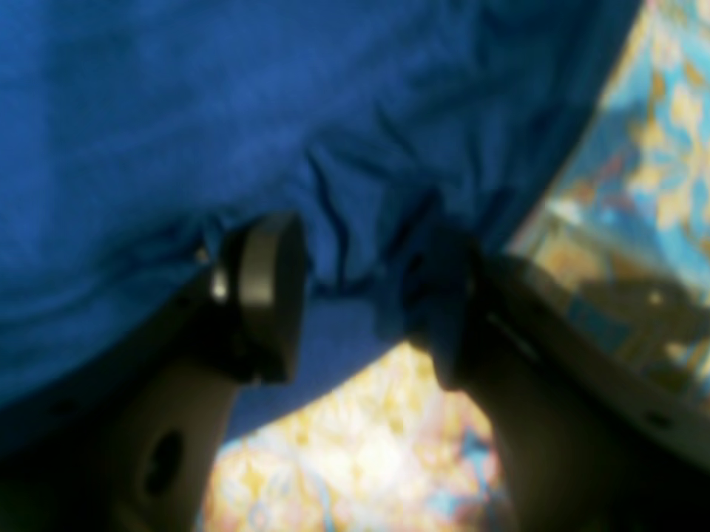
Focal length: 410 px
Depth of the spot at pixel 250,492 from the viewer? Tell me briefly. Looks like 9.1 inches.
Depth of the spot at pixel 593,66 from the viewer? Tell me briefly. Looks like 7.3 inches.
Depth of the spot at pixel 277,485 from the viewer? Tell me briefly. Looks like 8.9 inches.
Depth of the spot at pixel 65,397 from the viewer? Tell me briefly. Looks like 2.3 inches.
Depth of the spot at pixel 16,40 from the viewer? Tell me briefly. Looks like 11.1 inches.
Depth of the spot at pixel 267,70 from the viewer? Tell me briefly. Looks like 9.0 inches.
